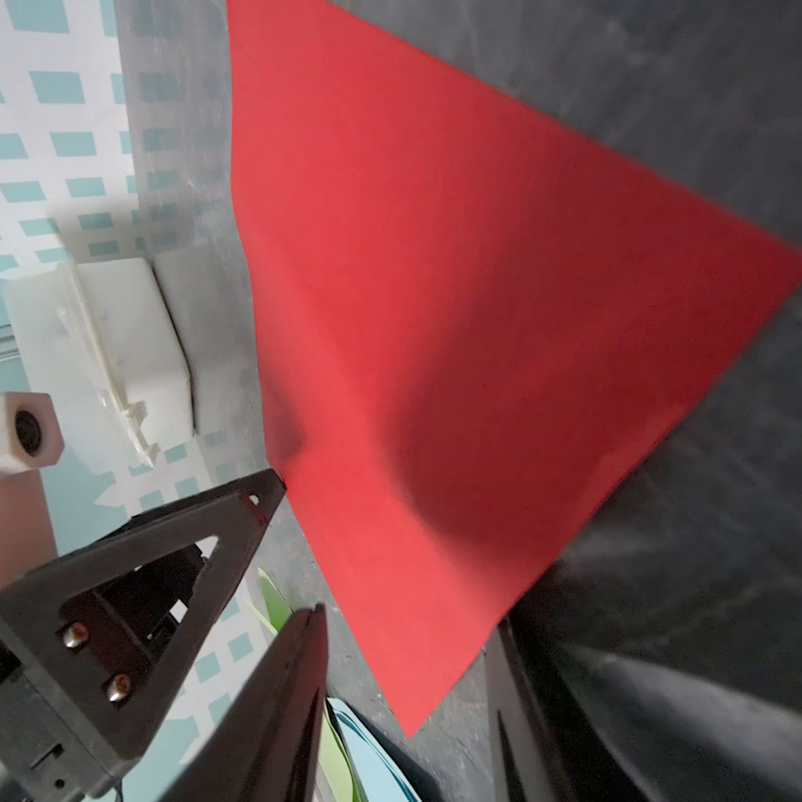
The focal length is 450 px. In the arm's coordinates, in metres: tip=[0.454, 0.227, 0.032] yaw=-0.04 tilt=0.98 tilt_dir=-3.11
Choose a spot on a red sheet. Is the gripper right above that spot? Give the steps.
Red sheet: pixel (510, 302)
Where the gripper would land: (474, 596)
Gap right in the picture ≈ 0.001 m
Gap up in the picture ≈ 0.067 m
Picture right, in the arm's axes = (cos(yaw), sin(yaw)) = (cos(-0.04), sin(-0.04)) = (0.999, -0.040)
Picture up, in the arm's axes = (-sin(yaw), cos(yaw)) = (0.040, 0.999)
Move = gap right · picture right + gap up · picture up = 0.001 · (0.999, -0.040) + 0.067 · (0.040, 0.999) = (0.004, 0.067) m
Target = tip + move = (0.454, 0.227) + (0.004, 0.067) = (0.458, 0.294) m
Length of the move = √(0.004² + 0.067²) = 0.067 m
Lined up (within 0.02 m)? 0.067 ≥ 0.02, so no
